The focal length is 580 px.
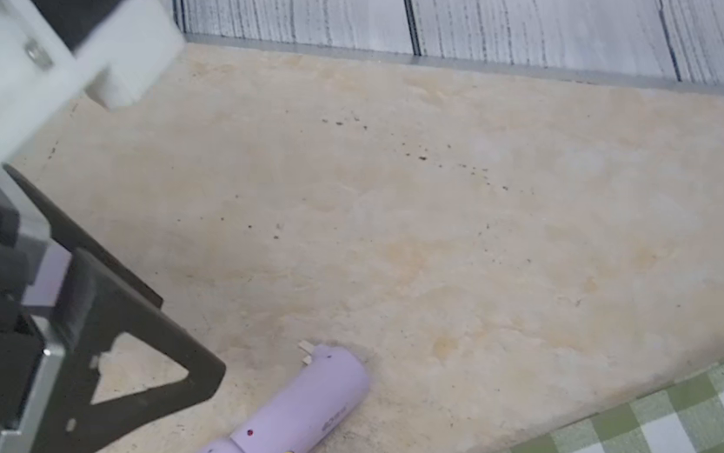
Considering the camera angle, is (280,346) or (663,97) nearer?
(280,346)

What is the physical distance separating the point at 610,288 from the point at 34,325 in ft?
1.143

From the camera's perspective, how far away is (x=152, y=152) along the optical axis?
48.7 centimetres

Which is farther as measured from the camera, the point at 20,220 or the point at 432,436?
the point at 432,436

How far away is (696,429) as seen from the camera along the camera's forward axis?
308 millimetres

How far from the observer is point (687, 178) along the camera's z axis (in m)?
0.458

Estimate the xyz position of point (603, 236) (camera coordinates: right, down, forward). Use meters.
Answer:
(0.167, 0.012, 0.423)

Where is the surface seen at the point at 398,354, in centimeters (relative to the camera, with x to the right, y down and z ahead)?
(2.3, 7.7, 36.4)

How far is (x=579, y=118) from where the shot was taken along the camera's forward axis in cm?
50.1

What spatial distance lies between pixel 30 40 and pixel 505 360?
0.291 metres

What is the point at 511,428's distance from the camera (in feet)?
1.085

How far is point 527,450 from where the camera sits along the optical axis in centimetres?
30.7

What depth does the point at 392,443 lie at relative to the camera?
0.325 meters

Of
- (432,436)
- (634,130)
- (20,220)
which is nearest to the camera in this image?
(20,220)

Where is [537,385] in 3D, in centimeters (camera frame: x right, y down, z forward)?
(10.6, 9.1, 34.8)

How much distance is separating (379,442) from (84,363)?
7.96 inches

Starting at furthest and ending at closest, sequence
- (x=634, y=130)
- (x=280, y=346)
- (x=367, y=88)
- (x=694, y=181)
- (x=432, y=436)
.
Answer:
(x=367, y=88) > (x=634, y=130) > (x=694, y=181) > (x=280, y=346) > (x=432, y=436)

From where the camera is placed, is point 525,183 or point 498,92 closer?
point 525,183

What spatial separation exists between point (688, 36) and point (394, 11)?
235mm

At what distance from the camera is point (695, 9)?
0.506m

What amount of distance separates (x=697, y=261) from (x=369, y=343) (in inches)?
8.94

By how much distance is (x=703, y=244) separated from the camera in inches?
16.44

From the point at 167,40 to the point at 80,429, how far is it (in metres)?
0.111
